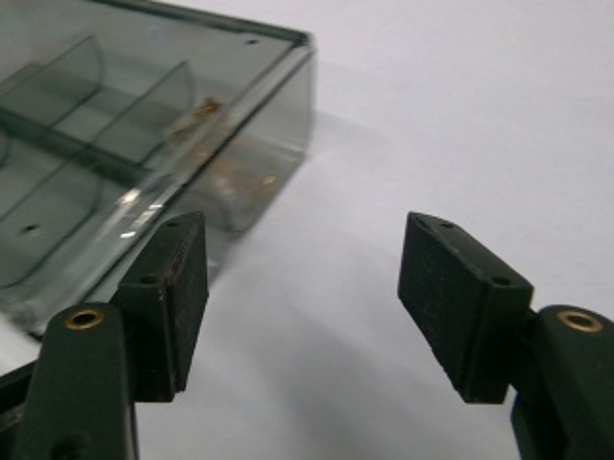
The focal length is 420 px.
Question: Where along the depth axis is pixel (x=56, y=23), counting from the camera (cm)? Format: JSON
Answer: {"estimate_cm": 19.6}

Question: How far from the camera would you say pixel (x=73, y=129) is (cm)? Format: JSON
Answer: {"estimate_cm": 18.8}

Question: What is the distance between the camera and pixel (x=582, y=322) (cm)? Format: JSON
Answer: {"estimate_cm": 7.0}

